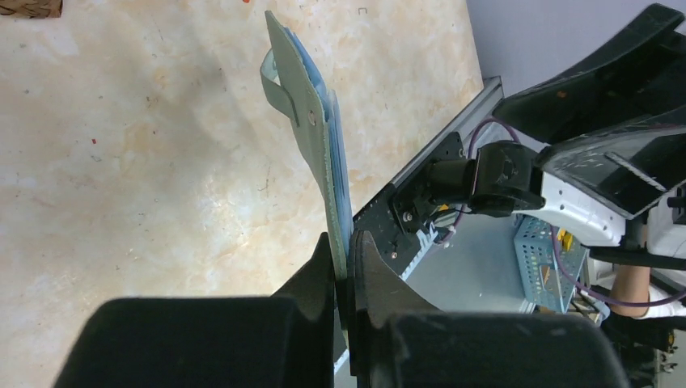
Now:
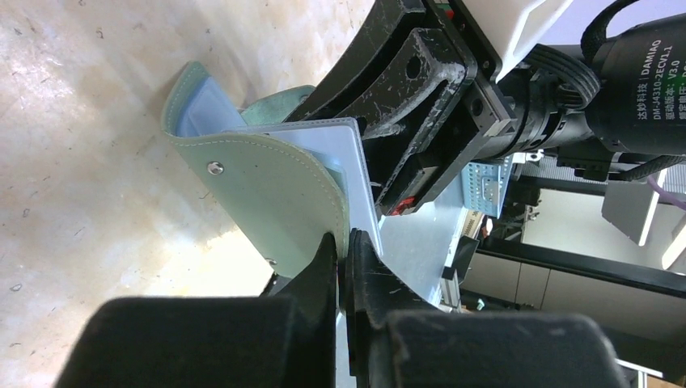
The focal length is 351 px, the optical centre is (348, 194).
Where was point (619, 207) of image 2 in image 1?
out of view
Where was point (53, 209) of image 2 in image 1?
[183, 167]
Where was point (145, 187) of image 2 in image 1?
[229, 171]
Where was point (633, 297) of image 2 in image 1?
out of view
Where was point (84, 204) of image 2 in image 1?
[197, 169]
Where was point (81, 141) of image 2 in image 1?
[204, 137]
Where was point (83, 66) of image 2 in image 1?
[215, 103]
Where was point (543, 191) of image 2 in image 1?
[677, 333]
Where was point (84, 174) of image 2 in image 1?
[201, 154]
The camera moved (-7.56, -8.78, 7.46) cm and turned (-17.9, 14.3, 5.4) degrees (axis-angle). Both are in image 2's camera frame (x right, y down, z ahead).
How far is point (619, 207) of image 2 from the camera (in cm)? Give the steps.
Same point in image 1: out of view, so can't triangulate
Estimated depth ≈ 91.5 cm
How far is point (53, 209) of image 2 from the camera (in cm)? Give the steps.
Same point in image 1: (183, 167)
Lens distortion: small
Without the rotation = (183, 167) rotated by (17.9, -14.3, -5.4) degrees = (30, 59)
Shift in y = 59 - 209 = -150 px
Pixels from centre = 59 - 194 = -135 px
Depth = (focal length × move down - pixels from centre × move ahead) / shift = (351 × (-8.78) - (-135) × 7.46) / (-150) = (-3081.78 - (-1007.1)) / (-150) = -2074.68 / (-150) = 13.8 cm
